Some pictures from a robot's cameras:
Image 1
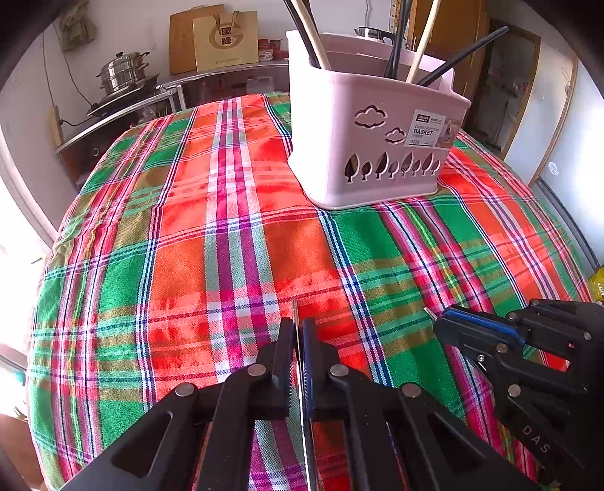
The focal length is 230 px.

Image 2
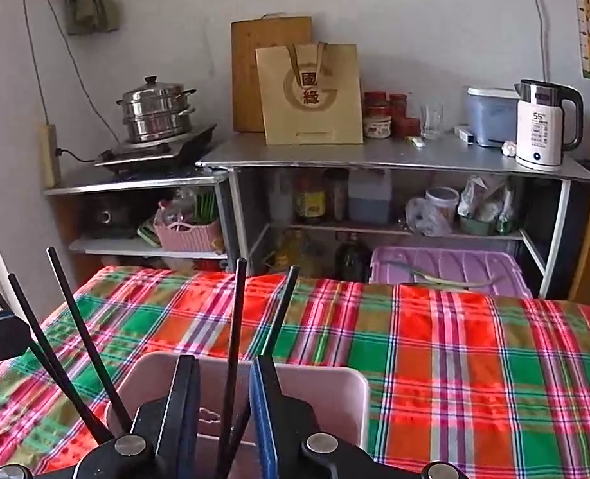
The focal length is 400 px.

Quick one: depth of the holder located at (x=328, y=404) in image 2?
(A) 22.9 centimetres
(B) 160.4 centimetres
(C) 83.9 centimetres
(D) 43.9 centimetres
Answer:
(A)
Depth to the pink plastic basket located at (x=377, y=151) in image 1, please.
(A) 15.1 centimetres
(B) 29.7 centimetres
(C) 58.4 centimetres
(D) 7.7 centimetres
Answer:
(A)
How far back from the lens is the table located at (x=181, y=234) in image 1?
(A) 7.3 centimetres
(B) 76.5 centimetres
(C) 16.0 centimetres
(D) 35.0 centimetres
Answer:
(C)
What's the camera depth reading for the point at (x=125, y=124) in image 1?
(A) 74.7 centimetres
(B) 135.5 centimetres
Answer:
(A)
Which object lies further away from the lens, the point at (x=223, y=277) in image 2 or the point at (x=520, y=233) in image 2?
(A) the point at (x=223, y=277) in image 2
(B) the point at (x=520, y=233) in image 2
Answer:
(B)
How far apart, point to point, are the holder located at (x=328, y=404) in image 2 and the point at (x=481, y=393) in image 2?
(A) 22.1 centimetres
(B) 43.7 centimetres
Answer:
(A)
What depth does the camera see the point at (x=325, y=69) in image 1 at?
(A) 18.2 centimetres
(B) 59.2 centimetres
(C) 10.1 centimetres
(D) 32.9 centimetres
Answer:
(C)
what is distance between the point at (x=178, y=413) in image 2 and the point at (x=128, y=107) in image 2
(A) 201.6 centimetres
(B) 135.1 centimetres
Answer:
(B)
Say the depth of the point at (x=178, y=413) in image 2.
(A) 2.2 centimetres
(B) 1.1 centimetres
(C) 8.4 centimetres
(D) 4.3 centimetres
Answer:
(C)
